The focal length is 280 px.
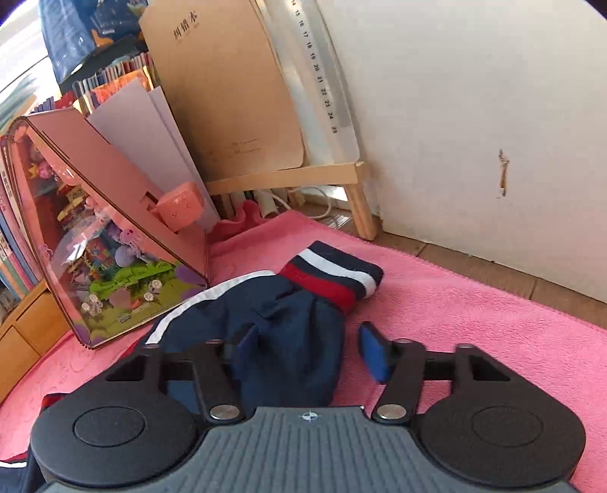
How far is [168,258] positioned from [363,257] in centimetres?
16.4

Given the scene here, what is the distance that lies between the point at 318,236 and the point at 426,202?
109 mm

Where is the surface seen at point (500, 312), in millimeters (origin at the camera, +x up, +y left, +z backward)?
(-30, -112, -137)

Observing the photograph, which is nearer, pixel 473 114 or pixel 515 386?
pixel 515 386

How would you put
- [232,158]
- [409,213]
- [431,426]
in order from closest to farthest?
[431,426]
[409,213]
[232,158]

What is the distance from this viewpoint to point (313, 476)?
3.9 centimetres

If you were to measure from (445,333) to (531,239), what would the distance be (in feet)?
0.274

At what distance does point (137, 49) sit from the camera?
0.805 feet

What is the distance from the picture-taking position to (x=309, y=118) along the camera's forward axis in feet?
0.654

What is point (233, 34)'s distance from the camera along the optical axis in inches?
6.95

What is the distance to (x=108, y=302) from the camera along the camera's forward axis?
0.744ft

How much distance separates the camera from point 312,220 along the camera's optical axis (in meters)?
0.281

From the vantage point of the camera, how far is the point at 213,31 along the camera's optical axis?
0.598 feet

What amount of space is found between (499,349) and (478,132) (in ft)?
0.397

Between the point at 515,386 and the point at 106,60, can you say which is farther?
the point at 106,60

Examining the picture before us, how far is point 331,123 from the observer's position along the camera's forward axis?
19.3 cm

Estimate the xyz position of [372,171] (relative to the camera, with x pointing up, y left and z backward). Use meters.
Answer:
(0.070, -0.049, -0.209)

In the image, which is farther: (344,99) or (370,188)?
(370,188)

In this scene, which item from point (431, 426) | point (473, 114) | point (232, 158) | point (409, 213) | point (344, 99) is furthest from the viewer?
point (232, 158)

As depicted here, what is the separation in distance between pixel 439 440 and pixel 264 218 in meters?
0.292

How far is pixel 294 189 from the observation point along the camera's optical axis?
12.34 inches

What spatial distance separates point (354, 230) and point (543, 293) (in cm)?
17.0

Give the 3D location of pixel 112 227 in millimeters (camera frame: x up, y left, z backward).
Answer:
(30, 170, -201)
